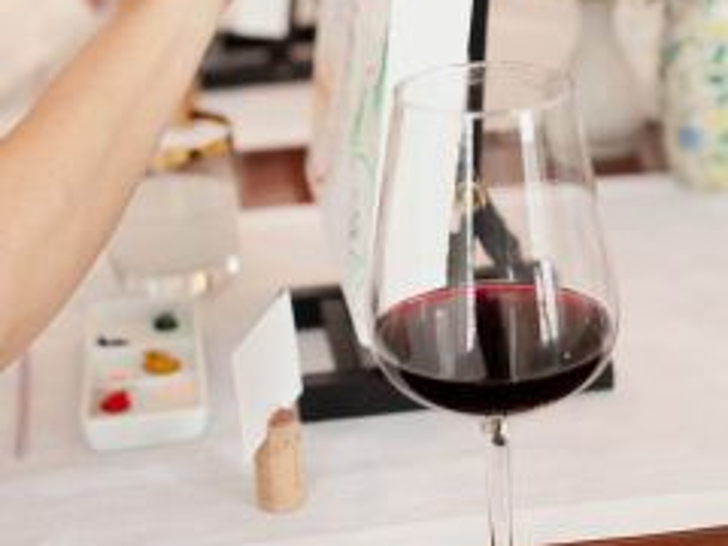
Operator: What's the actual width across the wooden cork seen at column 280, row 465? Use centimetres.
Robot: 2.1
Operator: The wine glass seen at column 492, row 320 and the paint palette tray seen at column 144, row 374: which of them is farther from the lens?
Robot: paint palette tray
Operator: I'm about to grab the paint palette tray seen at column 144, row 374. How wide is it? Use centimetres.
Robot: 6.8
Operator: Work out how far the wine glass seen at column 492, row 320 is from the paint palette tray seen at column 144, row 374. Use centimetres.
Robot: 34.3
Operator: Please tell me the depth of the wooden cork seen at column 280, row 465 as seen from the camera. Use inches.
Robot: 54.1
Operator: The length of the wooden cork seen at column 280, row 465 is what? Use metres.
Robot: 0.045
